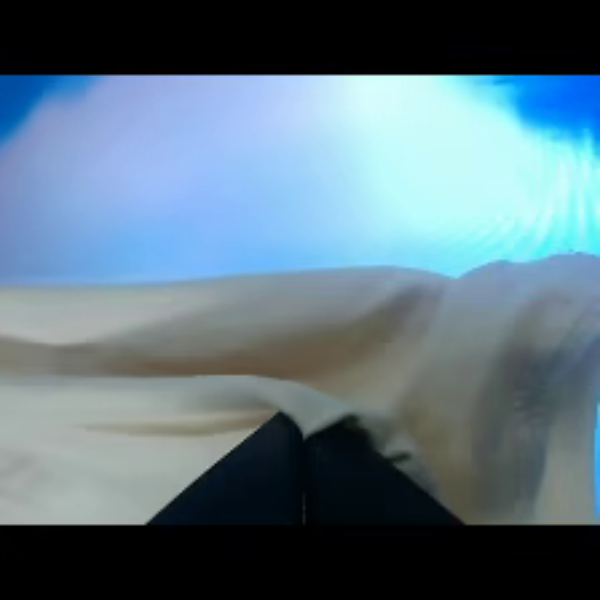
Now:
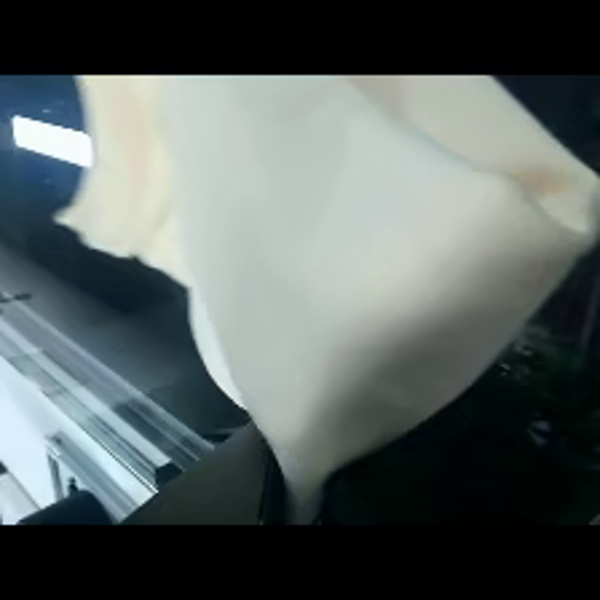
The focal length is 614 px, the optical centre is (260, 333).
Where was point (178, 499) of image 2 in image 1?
on the gripper
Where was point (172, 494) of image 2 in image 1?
on the gripper
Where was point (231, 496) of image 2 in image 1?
on the gripper
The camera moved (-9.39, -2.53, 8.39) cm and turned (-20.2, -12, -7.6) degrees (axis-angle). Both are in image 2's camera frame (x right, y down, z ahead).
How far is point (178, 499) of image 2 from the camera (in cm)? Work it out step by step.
Same point in image 1: it moves with the camera, so can't triangulate
Depth ≈ 10.8 cm
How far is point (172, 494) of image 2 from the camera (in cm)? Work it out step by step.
Same point in image 1: it moves with the camera, so can't triangulate
Depth ≈ 11.2 cm
